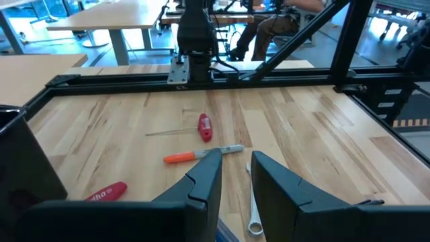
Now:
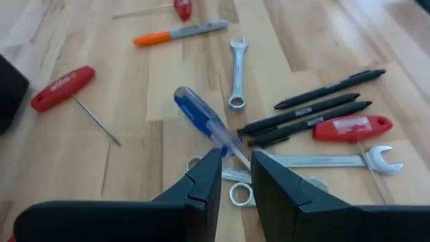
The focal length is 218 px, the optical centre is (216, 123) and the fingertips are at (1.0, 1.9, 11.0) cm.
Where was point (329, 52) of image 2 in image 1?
[331, 177]
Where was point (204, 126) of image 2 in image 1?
out of view
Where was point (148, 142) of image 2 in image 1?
out of view
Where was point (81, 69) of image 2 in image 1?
[116, 185]
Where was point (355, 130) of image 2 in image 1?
out of view
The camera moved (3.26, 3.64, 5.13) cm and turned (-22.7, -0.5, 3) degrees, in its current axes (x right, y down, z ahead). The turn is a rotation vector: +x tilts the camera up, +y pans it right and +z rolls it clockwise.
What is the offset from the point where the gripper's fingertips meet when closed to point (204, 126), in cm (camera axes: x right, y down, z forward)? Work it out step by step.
Same point in image 1: out of view, so can't triangulate
Depth ≈ 22.5 cm
Right of the camera = (x − centre x) × depth / focal length = (204 − 216) × 22.5 / 218 = -1.2 cm
Down from the camera = (y − centre y) × depth / focal length = (126 − 123) × 22.5 / 218 = 0.3 cm
From the fingertips = (right, down, depth) − fingertips = (-1.2, 0.3, 22.5) − (1.0, 1.9, 11.0) = (-2.2, -1.6, 11.5) cm
Between the fingers? no
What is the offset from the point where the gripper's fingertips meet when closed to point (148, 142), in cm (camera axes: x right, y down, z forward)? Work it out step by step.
Same point in image 1: out of view, so can't triangulate
Depth ≈ 22.7 cm
Right of the camera = (x − centre x) × depth / focal length = (148 − 216) × 22.7 / 218 = -7.1 cm
Down from the camera = (y − centre y) × depth / focal length = (142 − 123) × 22.7 / 218 = 2.0 cm
From the fingertips = (right, down, depth) − fingertips = (-7.1, 2.0, 22.7) − (1.0, 1.9, 11.0) = (-8.1, 0.1, 11.7) cm
Between the fingers? no
